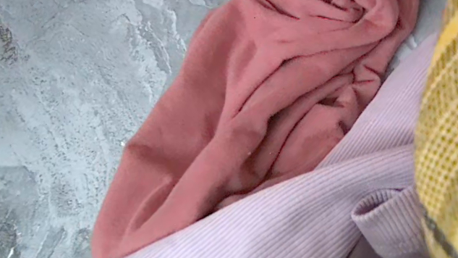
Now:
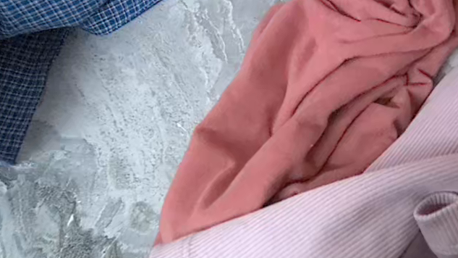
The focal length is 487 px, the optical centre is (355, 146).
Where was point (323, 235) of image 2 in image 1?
[254, 246]
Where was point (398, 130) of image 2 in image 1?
[343, 131]
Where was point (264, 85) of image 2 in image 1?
[201, 94]
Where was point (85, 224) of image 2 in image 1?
[26, 257]
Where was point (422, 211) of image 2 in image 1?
[360, 210]
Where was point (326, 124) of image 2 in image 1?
[266, 129]
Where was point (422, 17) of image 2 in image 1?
[364, 11]
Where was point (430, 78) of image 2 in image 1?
[378, 75]
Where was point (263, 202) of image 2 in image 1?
[196, 217]
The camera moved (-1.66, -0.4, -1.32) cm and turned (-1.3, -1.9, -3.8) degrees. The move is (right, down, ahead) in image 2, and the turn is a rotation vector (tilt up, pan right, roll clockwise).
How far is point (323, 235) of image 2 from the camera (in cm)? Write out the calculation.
Match in image 1: (254, 246)
Lens distortion: small, but non-square pixels can throw off triangulation
Estimated depth ~ 16.6 cm
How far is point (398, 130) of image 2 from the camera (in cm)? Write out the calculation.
Match in image 1: (343, 131)
Lens distortion: small
Without the rotation = (343, 131) rotated by (1.3, 1.9, 3.8) degrees = (361, 120)
Disparity in x = 361 - 398 = -37 px
Pixels from centre = 361 - 355 = 6 px
Depth = (focal length * move right - pixels from centre * move ahead) / disparity = (487 * (-1.66) - 6 * (-1.32)) / (-37) = (-808.42 - (-7.92)) / (-37) = -800.5 / (-37) = 21.6 cm
